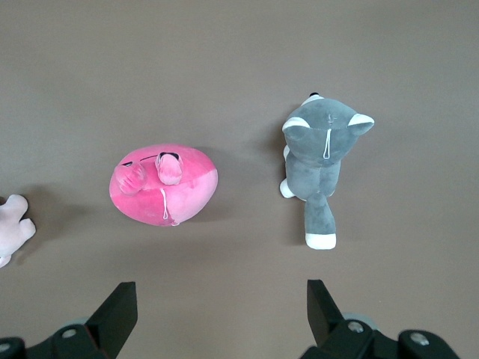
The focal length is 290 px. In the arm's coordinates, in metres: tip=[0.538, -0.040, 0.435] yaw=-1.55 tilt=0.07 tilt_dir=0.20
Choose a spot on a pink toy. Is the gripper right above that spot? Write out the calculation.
Pink toy: at (162, 183)
Spot straight below the gripper: (236, 199)
Offset right in the picture: about -0.112 m
Offset up in the picture: about 0.043 m
Picture right, in the arm's axes = (cos(yaw), sin(yaw)) = (cos(-1.55), sin(-1.55)) = (0.021, -1.000)
Picture up, in the arm's axes = (-sin(yaw), cos(yaw)) = (1.000, 0.021)
Move = offset right * picture right + offset up * picture up = -0.112 * (0.021, -1.000) + 0.043 * (1.000, 0.021) = (0.041, 0.113) m
Target = tip + move = (0.538, -0.040) + (0.041, 0.113) = (0.579, 0.073) m
Distance to move = sqrt(0.041^2 + 0.113^2) = 0.120 m
Lined up (within 0.02 m)? 0.120 >= 0.02, so no
